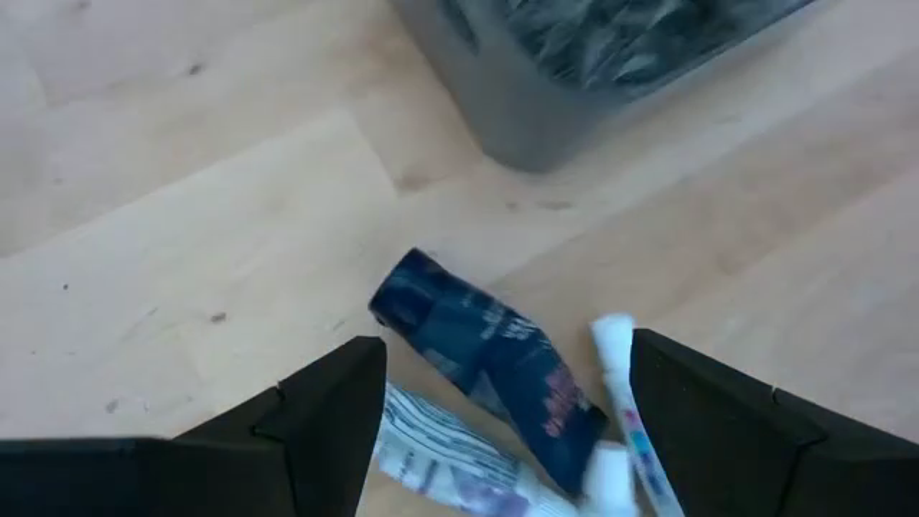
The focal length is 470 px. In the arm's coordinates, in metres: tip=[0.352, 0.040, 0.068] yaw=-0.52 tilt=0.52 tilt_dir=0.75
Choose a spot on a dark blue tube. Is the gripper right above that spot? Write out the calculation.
Dark blue tube: pixel (481, 358)
Spot straight below the gripper: (464, 340)
Gap right in the picture ≈ 0.007 m
Gap up in the picture ≈ -0.006 m
Picture right, in the arm's axes = (cos(yaw), sin(yaw)) = (cos(-0.52), sin(-0.52)) = (0.868, -0.497)
Picture up, in the arm's axes = (-sin(yaw), cos(yaw)) = (0.497, 0.868)
Move = gap right × picture right + gap up × picture up = 0.007 × (0.868, -0.497) + (-0.006) × (0.497, 0.868) = (0.003, -0.009) m
Goal = tip + move = (0.352, 0.040) + (0.003, -0.009) = (0.355, 0.031) m
Distance to move = √(0.003² + (-0.009)²) = 0.009 m
Lined up (within 0.02 m)? 0.009 < 0.02, so yes
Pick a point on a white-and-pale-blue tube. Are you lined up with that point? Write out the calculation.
White-and-pale-blue tube: pixel (430, 458)
Spot straight below the gripper: (464, 340)
Gap right in the picture ≈ -0.011 m
Gap up in the picture ≈ -0.042 m
Picture right, in the arm's axes = (cos(yaw), sin(yaw)) = (cos(-0.52), sin(-0.52)) = (0.868, -0.497)
Picture up, in the arm's axes = (-sin(yaw), cos(yaw)) = (0.497, 0.868)
Move = gap right × picture right + gap up × picture up = -0.011 × (0.868, -0.497) + (-0.042) × (0.497, 0.868) = (-0.030, -0.031) m
Goal = tip + move = (0.352, 0.040) + (-0.030, -0.031) = (0.322, 0.009) m
Distance to move = √((-0.030)² + (-0.031)²) = 0.043 m
Lined up (within 0.02 m)? 0.043 ≥ 0.02, so no
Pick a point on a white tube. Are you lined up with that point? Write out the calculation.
White tube: pixel (619, 410)
Spot straight below the gripper: (464, 340)
Gap right in the picture ≈ 0.062 m
Gap up in the picture ≈ -0.027 m
Picture right, in the arm's axes = (cos(yaw), sin(yaw)) = (cos(-0.52), sin(-0.52)) = (0.868, -0.497)
Picture up, in the arm's axes = (-sin(yaw), cos(yaw)) = (0.497, 0.868)
Move = gap right × picture right + gap up × picture up = 0.062 × (0.868, -0.497) + (-0.027) × (0.497, 0.868) = (0.040, -0.054) m
Goal = tip + move = (0.352, 0.040) + (0.040, -0.054) = (0.392, -0.014) m
Distance to move = √(0.040² + (-0.054)²) = 0.067 m
Lined up (within 0.02 m)? 0.067 ≥ 0.02, so no
